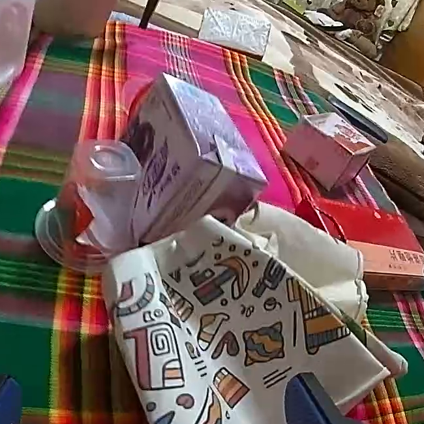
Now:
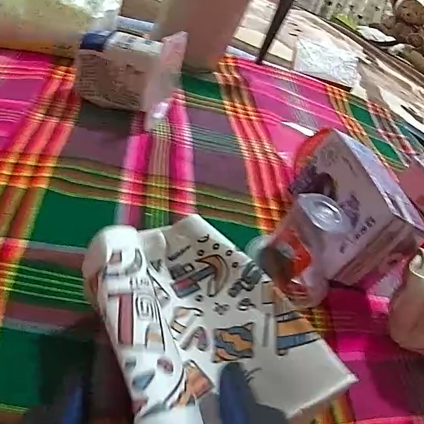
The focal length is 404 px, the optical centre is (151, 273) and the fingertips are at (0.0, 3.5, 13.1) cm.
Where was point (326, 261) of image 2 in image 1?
[136, 219]
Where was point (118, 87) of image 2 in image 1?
out of view
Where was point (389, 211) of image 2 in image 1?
[197, 155]
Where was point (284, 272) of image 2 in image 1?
[73, 233]
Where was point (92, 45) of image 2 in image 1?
out of view
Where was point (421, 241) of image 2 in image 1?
[260, 194]
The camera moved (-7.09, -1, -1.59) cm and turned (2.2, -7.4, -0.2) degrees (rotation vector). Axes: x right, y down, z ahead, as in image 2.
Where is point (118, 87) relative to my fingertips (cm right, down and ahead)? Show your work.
Same point in image 1: out of view, so can't triangulate
Depth by eye ~ 23.1 cm
Right of the camera ~ -2.1 cm
Down from the camera ~ -11.5 cm
Offset = (right, down, depth) - fingertips = (-2.1, -11.5, 23.1) - (0.0, 3.5, 13.1) = (-2.1, -15.0, 10.0) cm
Would closing now pinch that exact spot? no
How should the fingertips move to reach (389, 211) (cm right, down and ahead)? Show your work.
Same point in image 1: (197, 155)
Lens distortion: too large to triangulate
Depth by eye ~ 15.5 cm
Right of the camera ~ 10.5 cm
Down from the camera ~ -2.7 cm
Offset = (right, down, depth) - fingertips = (10.5, -2.7, 15.5) - (0.0, 3.5, 13.1) = (10.5, -6.2, 2.4) cm
Would closing now pinch that exact spot? no
